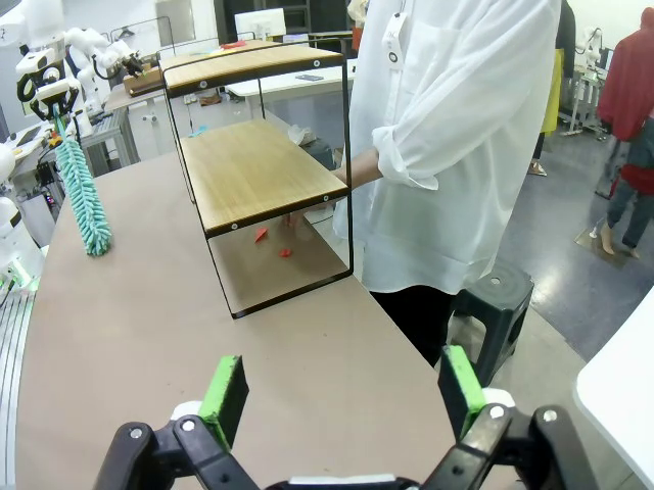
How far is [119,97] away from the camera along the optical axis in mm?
2140

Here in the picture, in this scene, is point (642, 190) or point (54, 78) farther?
point (642, 190)

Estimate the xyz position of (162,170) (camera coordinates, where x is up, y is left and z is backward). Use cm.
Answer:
(24.5, 48.2, -99.2)

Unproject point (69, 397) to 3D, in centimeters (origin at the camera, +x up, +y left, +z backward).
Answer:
(-21.1, 37.9, -42.0)

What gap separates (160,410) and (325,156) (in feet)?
6.717

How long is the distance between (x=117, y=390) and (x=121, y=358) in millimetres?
59

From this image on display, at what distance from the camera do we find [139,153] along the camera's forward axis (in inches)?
114.14

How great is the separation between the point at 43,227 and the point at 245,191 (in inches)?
96.00

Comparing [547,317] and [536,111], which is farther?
[547,317]

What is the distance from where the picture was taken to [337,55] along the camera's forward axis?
389 millimetres

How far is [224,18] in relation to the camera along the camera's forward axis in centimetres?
552.1

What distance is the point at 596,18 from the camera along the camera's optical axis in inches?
112.27

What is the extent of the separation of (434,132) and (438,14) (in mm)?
211

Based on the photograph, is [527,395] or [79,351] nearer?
[79,351]

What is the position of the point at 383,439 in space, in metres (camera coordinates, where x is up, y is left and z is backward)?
(-0.210, -0.064, -0.379)

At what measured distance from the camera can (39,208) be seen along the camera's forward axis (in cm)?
197.9

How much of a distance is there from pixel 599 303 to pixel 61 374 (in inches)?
83.96

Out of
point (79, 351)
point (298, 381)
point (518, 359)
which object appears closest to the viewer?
point (298, 381)

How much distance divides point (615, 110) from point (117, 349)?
227.9cm

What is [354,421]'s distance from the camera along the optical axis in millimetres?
401

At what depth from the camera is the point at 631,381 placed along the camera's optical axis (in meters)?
0.378

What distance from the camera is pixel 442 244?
62.1cm

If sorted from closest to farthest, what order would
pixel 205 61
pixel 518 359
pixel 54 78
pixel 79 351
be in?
pixel 205 61 < pixel 79 351 < pixel 54 78 < pixel 518 359
